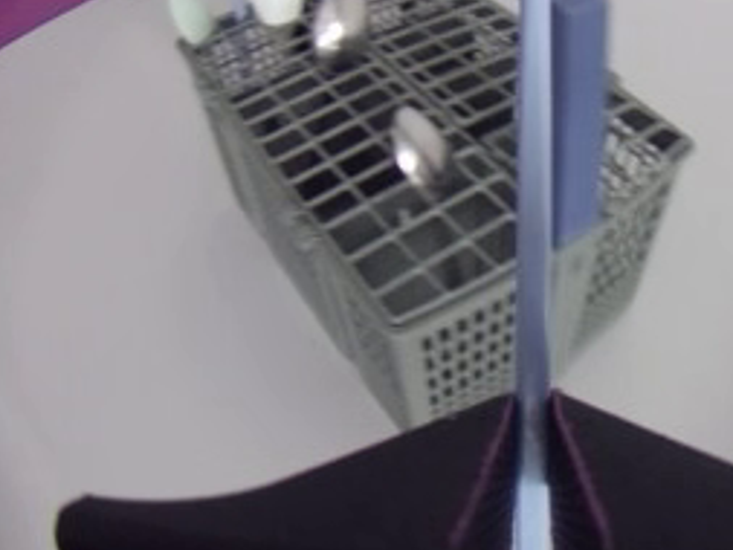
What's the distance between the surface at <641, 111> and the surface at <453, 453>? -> ~22.2 cm
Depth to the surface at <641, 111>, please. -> ~24.9 cm
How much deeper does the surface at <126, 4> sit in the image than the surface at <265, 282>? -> ~22.7 cm
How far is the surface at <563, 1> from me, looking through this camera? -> ~15.4 cm
